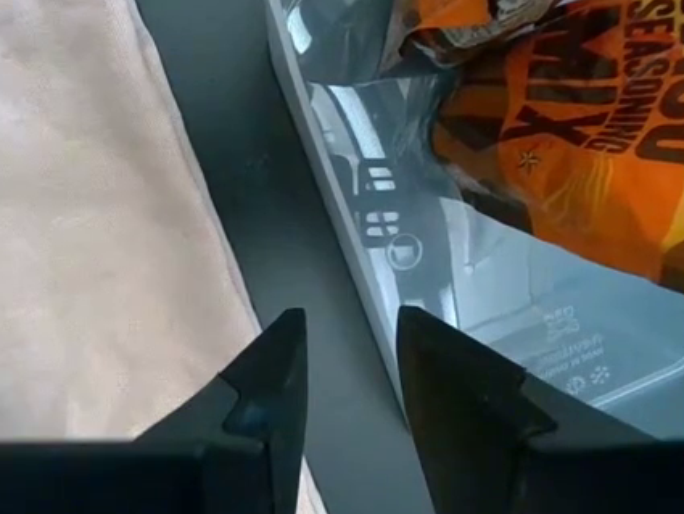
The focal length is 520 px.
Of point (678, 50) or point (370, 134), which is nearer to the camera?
point (678, 50)

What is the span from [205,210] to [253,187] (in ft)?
0.059

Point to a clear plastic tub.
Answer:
[538, 321]

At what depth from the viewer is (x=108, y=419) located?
0.162 m

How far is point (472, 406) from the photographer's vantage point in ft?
0.230

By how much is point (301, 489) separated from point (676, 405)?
0.149 meters

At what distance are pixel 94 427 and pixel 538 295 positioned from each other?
6.14 inches

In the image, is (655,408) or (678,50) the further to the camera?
(655,408)

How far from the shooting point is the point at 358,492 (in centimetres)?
19.2

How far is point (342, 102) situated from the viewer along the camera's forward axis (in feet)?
0.521

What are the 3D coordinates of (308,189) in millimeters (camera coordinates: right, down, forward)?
(-11, -21, 164)

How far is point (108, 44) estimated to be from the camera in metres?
0.133

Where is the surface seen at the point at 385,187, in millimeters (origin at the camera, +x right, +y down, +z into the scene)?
(13, -22, 168)

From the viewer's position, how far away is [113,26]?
5.16 inches

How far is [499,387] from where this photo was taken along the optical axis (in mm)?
72

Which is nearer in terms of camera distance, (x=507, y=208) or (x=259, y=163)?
(x=507, y=208)

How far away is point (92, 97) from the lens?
13.7 centimetres

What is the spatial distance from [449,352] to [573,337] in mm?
130
